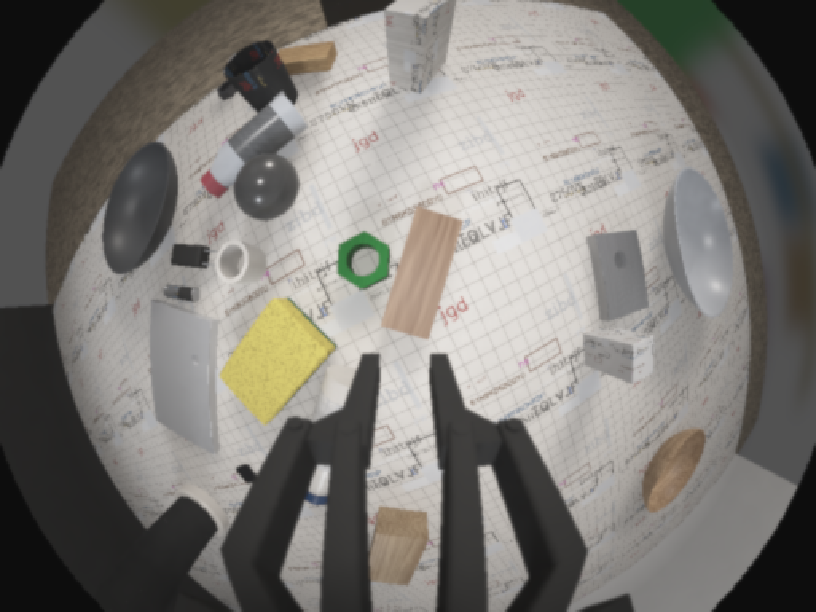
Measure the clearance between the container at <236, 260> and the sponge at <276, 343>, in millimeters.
31 millimeters
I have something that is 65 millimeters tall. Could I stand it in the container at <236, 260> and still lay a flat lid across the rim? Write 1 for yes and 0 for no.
0
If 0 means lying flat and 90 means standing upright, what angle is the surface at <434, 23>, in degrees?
89 degrees
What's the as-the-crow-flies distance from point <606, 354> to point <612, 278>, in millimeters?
75 millimeters
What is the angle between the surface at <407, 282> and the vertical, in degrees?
90 degrees
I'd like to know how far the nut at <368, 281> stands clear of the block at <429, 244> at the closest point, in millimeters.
6 millimeters
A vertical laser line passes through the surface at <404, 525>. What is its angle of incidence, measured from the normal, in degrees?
90 degrees
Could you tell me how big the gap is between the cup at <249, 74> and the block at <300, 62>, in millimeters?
17 millimeters
